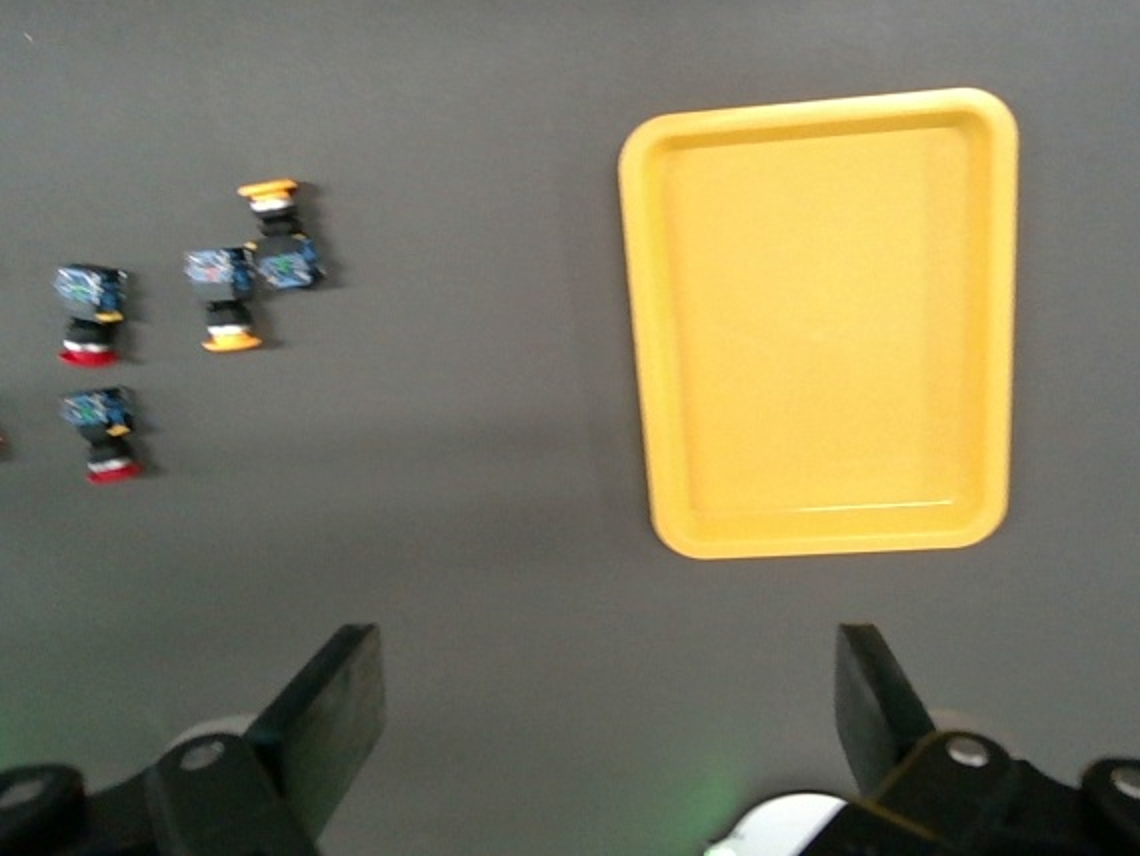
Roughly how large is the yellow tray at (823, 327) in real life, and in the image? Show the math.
Actual span: about 33.0 cm
Opposite edges: (815, 103), (836, 553)
Span in the image = sqrt((836 - 815)^2 + (553 - 103)^2) = 450 px
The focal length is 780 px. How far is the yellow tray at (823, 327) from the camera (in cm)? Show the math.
Depth = focal length * actual span / span in the image = 780 * 33.0 / 450 = 57.2 cm
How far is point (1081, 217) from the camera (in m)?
0.542
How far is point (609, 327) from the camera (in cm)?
59.2
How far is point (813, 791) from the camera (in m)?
0.689
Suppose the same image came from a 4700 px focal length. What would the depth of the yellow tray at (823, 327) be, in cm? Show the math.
Depth = focal length * actual span / span in the image = 4700 * 33.0 / 450 = 344.7 cm
